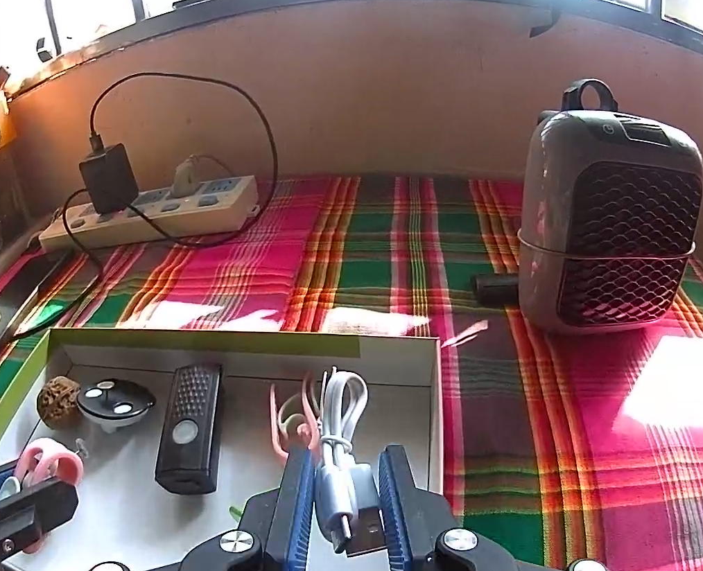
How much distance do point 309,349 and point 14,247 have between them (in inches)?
20.37

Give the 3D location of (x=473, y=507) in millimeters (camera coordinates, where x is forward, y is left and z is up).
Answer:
(160, -54, -93)

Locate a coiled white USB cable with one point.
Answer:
(342, 435)

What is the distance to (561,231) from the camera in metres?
0.20

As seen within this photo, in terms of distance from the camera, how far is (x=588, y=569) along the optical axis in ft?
0.19

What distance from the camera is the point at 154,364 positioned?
9.06 inches

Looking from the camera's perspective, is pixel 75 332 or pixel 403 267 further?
pixel 403 267

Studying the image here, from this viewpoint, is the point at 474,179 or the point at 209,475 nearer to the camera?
the point at 209,475

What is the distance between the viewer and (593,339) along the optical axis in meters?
0.24

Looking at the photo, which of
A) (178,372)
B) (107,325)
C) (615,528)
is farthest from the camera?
(107,325)

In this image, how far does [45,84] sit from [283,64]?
335mm

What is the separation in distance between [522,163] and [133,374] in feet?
1.36

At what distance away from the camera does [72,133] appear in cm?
45.6

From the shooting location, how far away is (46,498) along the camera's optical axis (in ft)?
0.35

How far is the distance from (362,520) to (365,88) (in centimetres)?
40.4

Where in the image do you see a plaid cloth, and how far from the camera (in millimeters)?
[622,477], 160 millimeters

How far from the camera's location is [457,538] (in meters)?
0.07

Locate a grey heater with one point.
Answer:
(612, 213)

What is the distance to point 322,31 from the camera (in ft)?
1.23

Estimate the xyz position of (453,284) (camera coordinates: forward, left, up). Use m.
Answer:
(0.291, -0.070, 0.002)
